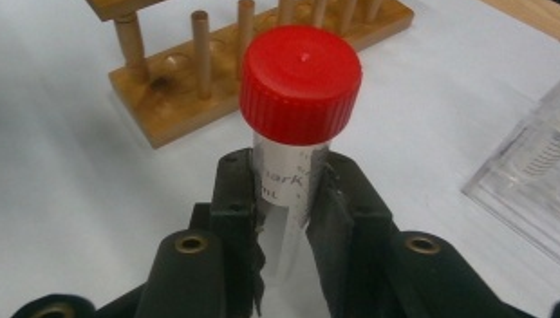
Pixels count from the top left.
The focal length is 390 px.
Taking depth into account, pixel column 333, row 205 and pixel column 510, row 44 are 13 inches apart.
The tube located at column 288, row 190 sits 3 inches from the camera.
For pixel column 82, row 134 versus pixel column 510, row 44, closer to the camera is pixel column 82, row 134.
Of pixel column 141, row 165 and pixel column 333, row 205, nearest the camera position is pixel column 333, row 205.
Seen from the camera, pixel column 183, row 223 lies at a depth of 9 inches.
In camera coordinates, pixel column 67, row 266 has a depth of 8 inches.
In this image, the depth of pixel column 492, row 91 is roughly 12 inches.
